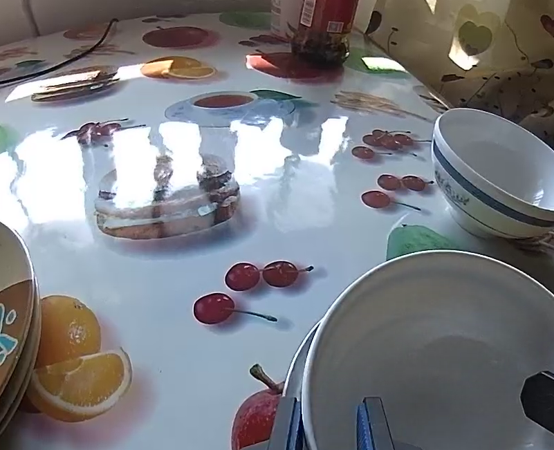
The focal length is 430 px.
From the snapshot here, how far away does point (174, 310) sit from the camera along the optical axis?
20.6 cm

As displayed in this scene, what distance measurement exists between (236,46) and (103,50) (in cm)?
15.9

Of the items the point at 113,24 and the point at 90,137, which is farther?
the point at 113,24

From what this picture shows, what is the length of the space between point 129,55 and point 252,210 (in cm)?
30.0

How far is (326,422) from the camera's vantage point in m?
0.12

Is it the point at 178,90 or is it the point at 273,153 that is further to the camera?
the point at 178,90

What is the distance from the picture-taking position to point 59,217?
24.6cm

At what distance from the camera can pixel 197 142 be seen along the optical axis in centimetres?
31.5

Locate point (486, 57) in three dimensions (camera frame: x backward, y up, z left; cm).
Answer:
(-51.6, 24.9, -28.2)

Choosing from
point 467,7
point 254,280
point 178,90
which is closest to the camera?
point 254,280

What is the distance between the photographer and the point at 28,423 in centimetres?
15.3

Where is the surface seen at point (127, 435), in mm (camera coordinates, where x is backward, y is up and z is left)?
(-158, -86, 66)

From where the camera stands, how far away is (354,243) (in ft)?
0.83

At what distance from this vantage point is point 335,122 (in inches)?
14.20

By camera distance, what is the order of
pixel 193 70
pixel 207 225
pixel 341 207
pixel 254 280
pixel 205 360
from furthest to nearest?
1. pixel 193 70
2. pixel 341 207
3. pixel 207 225
4. pixel 254 280
5. pixel 205 360

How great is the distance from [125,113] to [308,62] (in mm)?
214

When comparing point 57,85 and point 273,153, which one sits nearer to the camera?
point 273,153

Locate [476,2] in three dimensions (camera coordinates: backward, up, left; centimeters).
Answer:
(-48.1, 31.9, -25.5)

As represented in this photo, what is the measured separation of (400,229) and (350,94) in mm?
195

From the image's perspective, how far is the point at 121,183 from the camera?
0.897 feet

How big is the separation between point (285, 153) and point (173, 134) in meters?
0.09

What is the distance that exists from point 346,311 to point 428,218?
0.585 feet

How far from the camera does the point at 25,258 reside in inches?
7.05
